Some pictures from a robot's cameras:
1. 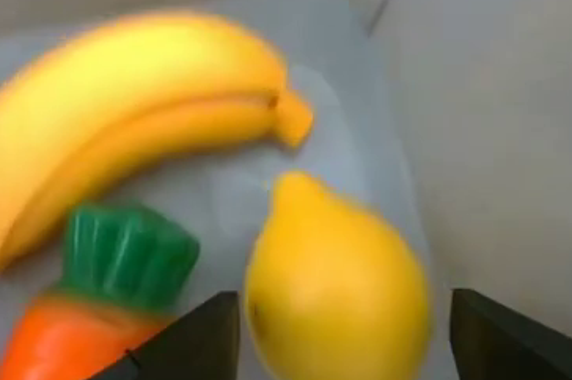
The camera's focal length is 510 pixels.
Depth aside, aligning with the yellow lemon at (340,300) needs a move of 0.002 meters left and 0.006 meters up.
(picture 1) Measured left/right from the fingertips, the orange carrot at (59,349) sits 0.056 meters left.
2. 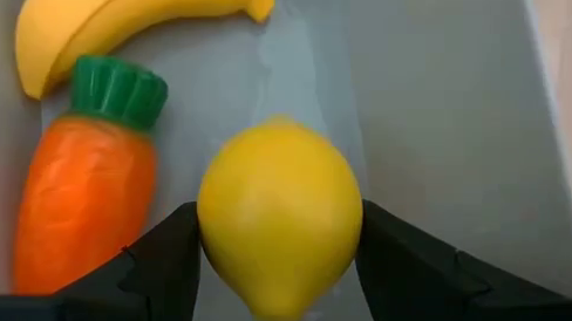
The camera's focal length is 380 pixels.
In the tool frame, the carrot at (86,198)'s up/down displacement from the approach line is 0.006 meters up.
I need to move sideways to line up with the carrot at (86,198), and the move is 0.054 meters left.
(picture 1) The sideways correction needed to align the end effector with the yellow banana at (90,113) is 0.056 meters left.
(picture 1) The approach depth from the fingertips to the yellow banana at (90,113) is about 0.018 meters.
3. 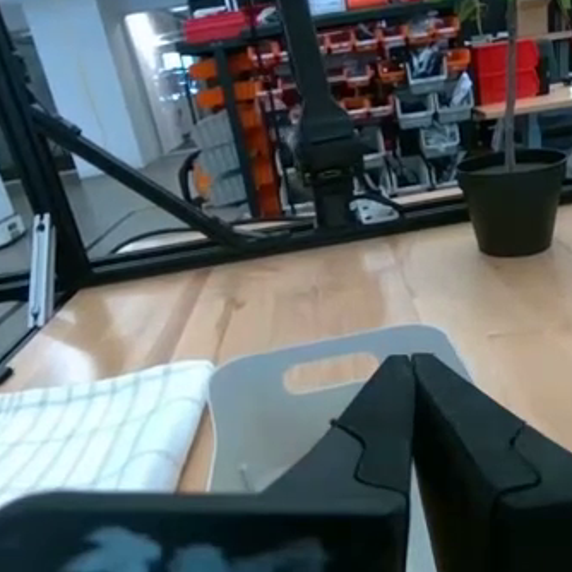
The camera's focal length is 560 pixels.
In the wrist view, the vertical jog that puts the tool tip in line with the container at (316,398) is 0.136 meters down.
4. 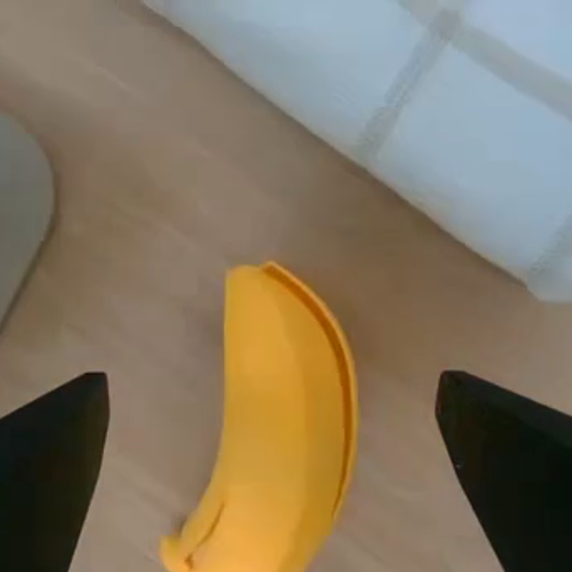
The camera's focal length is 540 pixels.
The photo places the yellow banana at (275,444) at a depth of 0.136 meters.
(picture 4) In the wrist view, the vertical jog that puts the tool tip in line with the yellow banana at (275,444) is 0.024 meters down.
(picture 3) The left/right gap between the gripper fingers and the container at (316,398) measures 0.035 meters left.
